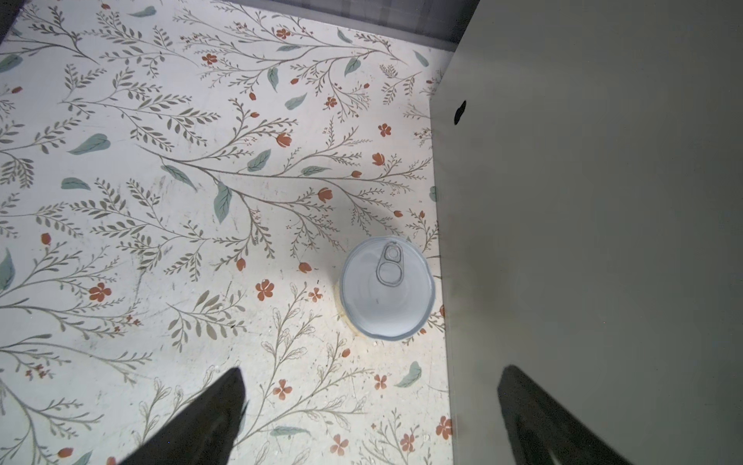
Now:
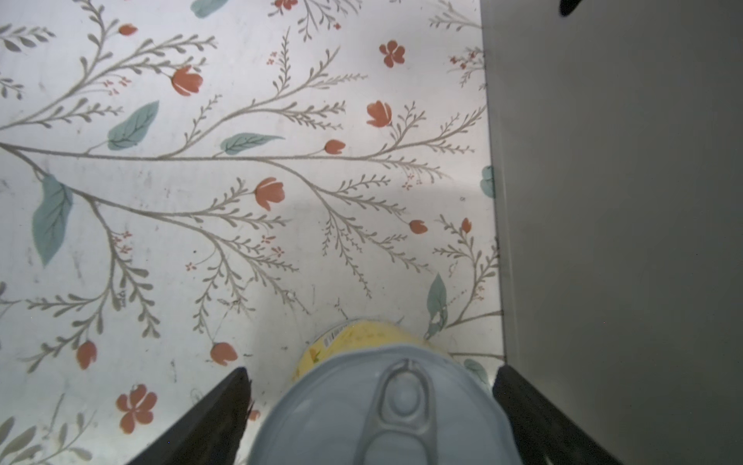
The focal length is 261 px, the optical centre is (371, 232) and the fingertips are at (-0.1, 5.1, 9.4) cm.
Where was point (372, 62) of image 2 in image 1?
[375, 133]
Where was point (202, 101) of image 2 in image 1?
[292, 150]
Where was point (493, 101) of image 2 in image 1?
[436, 155]
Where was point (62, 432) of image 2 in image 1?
[231, 298]
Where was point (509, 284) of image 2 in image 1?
[443, 242]
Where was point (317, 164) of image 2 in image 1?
[348, 182]
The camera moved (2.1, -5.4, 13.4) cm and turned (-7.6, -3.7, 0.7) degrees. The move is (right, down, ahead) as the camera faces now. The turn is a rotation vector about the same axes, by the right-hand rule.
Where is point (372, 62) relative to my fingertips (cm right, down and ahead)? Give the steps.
Match in image 1: (375, 133)
Lens distortion: small, but non-square pixels can throw off triangulation
Estimated depth ≈ 15.6 cm
Right of the camera ≈ 0.1 cm
Down from the camera ≈ -9.5 cm
From the fingertips = (right, down, depth) − fingertips = (0.1, -9.5, 15.6) − (-0.1, 5.1, 9.4) = (0.2, -14.6, 6.2) cm
Between the fingers? no
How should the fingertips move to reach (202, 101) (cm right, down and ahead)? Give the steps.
Match in image 1: (292, 150)
Lens distortion: small
Without the rotation = (292, 150) rotated by (7.6, 3.7, -0.7) degrees = (305, 113)
Disparity in x = 305 − 202 = 103 px
Pixels from centre = 305 − 371 = -66 px
Depth = (focal length × move right − pixels from centre × move ahead) / disparity = (261 × 2.1 − (-66) × 13.4) / 103 = (548.1 − (-884.4)) / 103 = 1432.5 / 103 = 13.9 cm
Right of the camera ≈ -9.0 cm
Down from the camera ≈ -6.5 cm
From the fingertips = (right, down, depth) − fingertips = (-9.0, -6.5, 13.9) − (-0.1, 5.1, 9.4) = (-8.9, -11.6, 4.5) cm
Between the fingers? no
